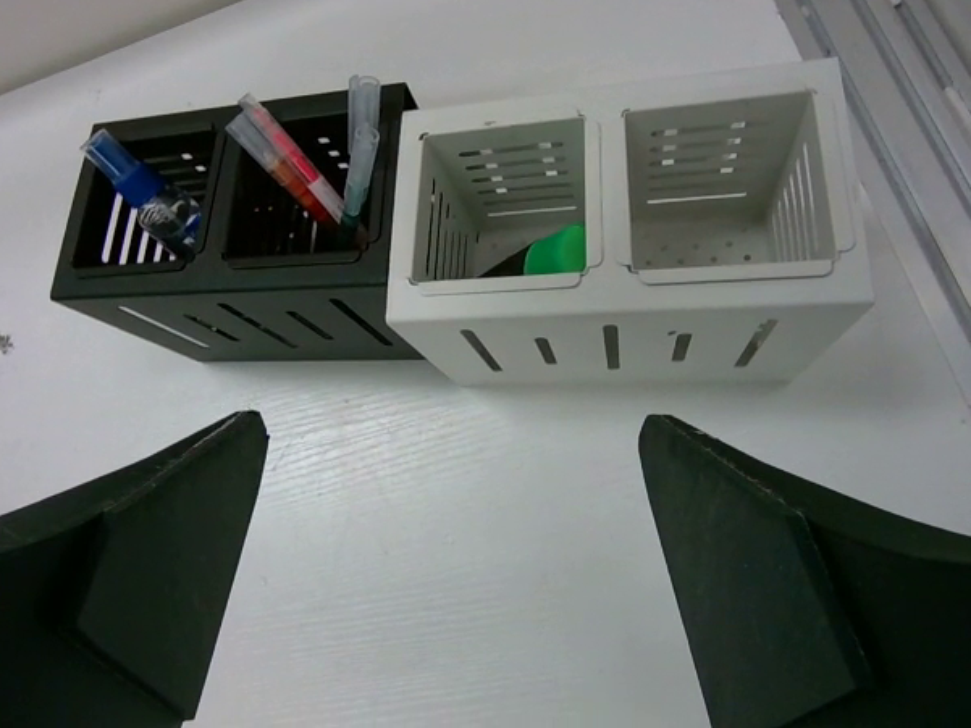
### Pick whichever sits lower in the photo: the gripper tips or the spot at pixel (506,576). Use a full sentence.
In the photo, the spot at pixel (506,576) appears lower than the gripper tips.

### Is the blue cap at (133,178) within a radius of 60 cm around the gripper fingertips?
Yes

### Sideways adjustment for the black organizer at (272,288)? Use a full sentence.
The arm's lateral step to align the jaws with the black organizer at (272,288) is 8.2 cm to the left.

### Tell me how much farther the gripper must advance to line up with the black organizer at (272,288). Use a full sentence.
The forward offset of the black organizer at (272,288) from the gripper's fingertips along the tool axis is 12.8 cm.

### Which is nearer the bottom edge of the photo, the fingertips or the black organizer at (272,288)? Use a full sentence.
The fingertips are closer to the bottom edge than the black organizer at (272,288).

